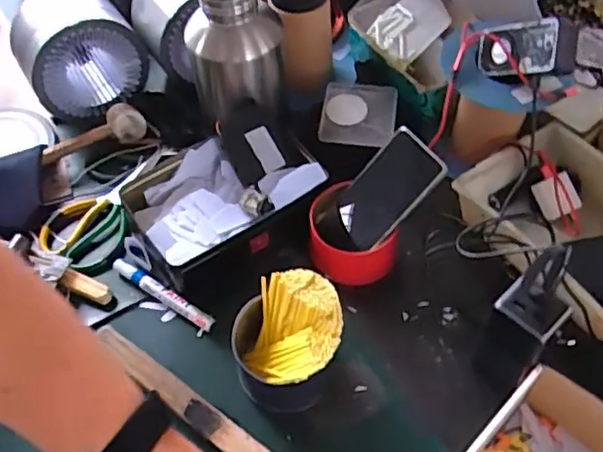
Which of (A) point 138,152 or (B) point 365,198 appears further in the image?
(A) point 138,152

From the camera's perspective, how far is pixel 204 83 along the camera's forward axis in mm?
772

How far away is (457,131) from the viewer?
2.559 feet

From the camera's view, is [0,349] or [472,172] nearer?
[0,349]

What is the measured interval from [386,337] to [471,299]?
105 millimetres

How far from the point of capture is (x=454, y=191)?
713 mm

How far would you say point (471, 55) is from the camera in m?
0.699

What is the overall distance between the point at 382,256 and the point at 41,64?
1.603 ft

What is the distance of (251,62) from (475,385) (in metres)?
0.438

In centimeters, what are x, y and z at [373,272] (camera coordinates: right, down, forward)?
(8.1, 5.2, 68.7)

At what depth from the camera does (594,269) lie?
0.676 m

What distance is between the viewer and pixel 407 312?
671 mm

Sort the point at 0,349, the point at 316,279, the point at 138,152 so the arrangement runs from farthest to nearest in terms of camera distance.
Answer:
the point at 138,152 → the point at 316,279 → the point at 0,349

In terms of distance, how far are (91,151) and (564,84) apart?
59.5 centimetres

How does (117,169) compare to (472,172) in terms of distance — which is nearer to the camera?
(472,172)

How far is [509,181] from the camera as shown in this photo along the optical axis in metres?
0.739

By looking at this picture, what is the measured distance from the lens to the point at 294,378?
1.792ft

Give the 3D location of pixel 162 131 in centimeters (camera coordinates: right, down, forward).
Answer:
(-19.0, -12.9, 82.9)

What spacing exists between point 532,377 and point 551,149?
334 mm

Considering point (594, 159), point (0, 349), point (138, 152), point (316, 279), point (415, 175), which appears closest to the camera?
point (0, 349)

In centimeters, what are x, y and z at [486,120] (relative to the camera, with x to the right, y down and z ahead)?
(23.4, -13.3, 76.7)

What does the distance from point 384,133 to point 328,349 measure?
33.5 cm

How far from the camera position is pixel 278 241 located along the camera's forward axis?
701mm
